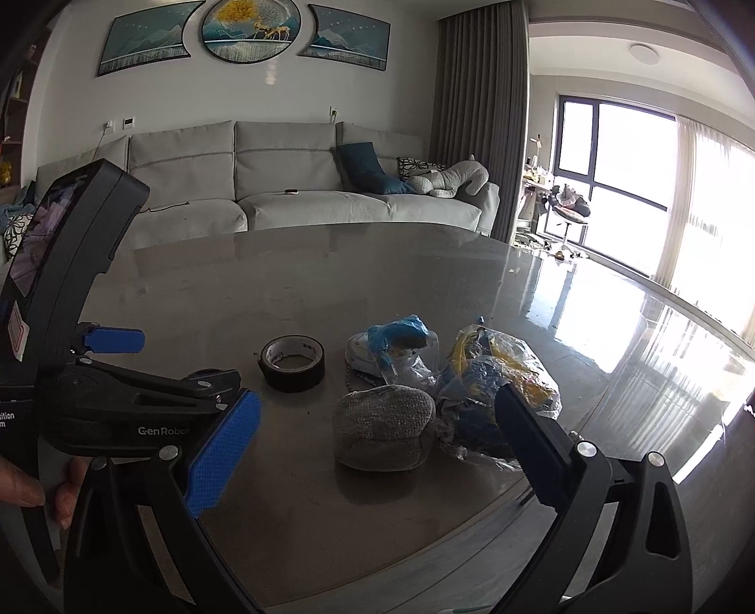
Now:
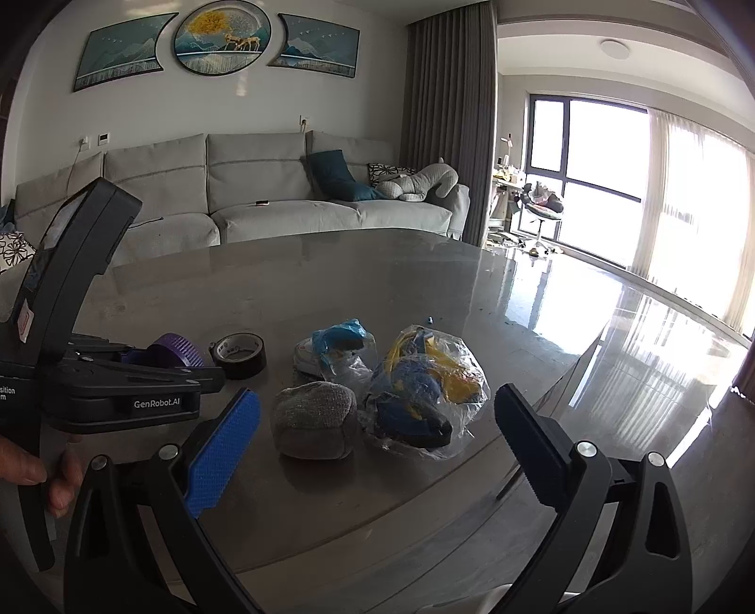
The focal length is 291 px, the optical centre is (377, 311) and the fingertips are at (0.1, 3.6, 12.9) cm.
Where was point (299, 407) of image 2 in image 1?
[374, 415]
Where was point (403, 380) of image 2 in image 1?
[478, 385]
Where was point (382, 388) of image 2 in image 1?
[460, 393]
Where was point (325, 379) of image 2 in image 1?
[388, 380]
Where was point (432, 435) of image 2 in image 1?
[507, 445]
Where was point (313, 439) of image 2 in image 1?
[386, 450]
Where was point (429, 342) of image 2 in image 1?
[492, 343]
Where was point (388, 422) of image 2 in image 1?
[470, 431]
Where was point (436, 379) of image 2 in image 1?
[510, 385]
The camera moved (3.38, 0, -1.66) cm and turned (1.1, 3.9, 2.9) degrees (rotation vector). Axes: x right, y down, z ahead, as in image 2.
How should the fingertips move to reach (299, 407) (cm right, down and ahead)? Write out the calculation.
Same point in image 1: (374, 415)
Lens distortion: too large to triangulate
Estimated depth ≈ 14.5 cm
Right of the camera ≈ -4.2 cm
Down from the camera ≈ 5.2 cm
Offset = (right, down, depth) − fingertips = (-4.2, 5.2, 14.5) − (0.1, 3.6, 12.9) = (-4.3, 1.6, 1.6) cm
Between the fingers? no
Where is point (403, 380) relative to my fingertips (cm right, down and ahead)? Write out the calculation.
Same point in image 1: (478, 385)
Lens distortion: too large to triangulate
Estimated depth ≈ 16.9 cm
Right of the camera = (x − centre x) × depth ÷ focal length = (403 − 377) × 16.9 ÷ 291 = 1.5 cm
Down from the camera = (y − centre y) × depth ÷ focal length = (380 − 311) × 16.9 ÷ 291 = 4.0 cm
Offset = (right, down, depth) − fingertips = (1.5, 4.0, 16.9) − (0.1, 3.6, 12.9) = (1.4, 0.4, 4.0) cm
Between the fingers? no
